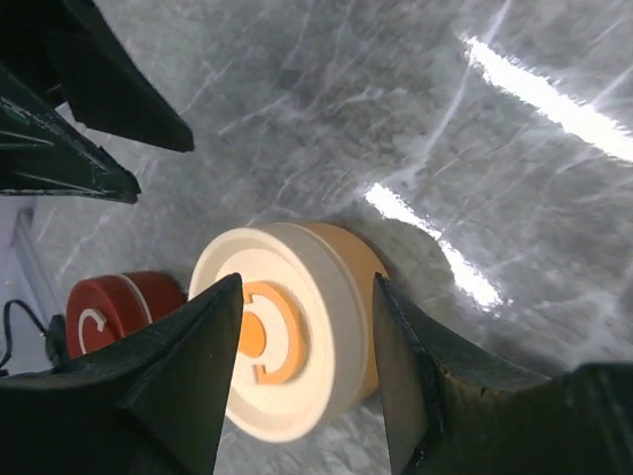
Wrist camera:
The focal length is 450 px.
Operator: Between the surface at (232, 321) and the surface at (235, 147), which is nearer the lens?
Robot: I'd say the surface at (232, 321).
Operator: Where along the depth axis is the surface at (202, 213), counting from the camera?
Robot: Somewhere near 38 centimetres.
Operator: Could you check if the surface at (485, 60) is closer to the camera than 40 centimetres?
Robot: yes
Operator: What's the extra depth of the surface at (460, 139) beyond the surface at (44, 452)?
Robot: Looks like 18 centimetres.
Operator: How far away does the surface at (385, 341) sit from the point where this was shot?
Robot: It's roughly 11 centimetres from the lens.
